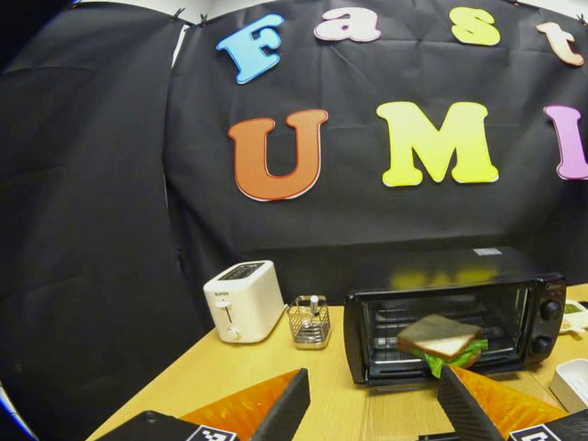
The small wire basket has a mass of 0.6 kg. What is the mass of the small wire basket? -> The small wire basket has a mass of 0.6 kg.
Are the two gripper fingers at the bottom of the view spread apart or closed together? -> The gripper fingers are spread apart.
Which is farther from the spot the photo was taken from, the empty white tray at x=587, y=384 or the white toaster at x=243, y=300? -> white toaster
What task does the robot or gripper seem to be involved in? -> Handling a sandwich at a toaster oven
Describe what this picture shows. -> A gripper faces a wooden table holding a white toaster, a small wire basket and a black toaster oven with a sandwich, in front of a black backdrop decorated with colourful letters.
